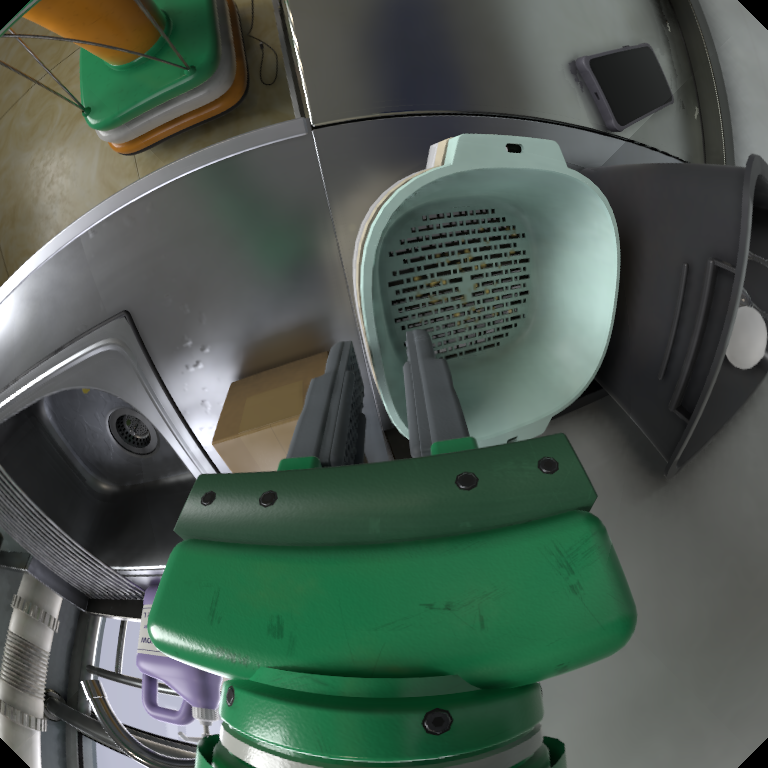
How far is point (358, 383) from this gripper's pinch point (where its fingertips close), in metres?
0.019

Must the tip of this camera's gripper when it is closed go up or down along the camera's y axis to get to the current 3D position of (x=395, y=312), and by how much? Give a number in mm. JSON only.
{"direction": "up", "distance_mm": 39}

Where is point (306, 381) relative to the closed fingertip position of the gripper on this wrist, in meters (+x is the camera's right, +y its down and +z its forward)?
(-0.054, 0.010, 0.060)

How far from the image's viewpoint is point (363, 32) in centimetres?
12.0

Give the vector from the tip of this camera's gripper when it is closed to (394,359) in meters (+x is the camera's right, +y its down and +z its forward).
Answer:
(0.007, -0.005, 0.061)

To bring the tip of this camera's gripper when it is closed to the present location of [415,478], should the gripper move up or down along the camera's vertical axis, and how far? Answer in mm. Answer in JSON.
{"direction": "down", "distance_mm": 31}

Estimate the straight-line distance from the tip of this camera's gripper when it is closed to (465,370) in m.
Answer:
0.115

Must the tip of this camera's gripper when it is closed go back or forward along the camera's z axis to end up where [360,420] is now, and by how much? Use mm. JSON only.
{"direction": "back", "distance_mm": 21}

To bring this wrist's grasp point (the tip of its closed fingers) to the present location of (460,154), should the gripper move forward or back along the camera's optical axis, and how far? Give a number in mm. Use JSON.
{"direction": "back", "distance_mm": 45}

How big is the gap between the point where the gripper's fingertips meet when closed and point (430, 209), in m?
0.112

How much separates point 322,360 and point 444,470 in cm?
18.4

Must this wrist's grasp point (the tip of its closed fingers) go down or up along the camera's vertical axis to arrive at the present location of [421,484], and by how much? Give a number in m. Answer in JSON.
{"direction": "down", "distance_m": 0.032}

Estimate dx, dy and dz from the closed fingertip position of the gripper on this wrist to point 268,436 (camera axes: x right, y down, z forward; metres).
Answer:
(-0.071, 0.044, 0.031)

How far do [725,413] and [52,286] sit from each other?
0.661 metres

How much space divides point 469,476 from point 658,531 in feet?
0.806

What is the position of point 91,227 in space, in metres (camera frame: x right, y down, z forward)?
(-0.222, -0.119, 0.143)

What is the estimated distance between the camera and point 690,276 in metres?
0.124

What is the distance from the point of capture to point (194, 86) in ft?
1.293

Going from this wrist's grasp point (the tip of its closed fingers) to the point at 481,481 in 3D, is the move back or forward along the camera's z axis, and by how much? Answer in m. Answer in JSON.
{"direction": "back", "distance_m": 0.094}

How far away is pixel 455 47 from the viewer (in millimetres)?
134
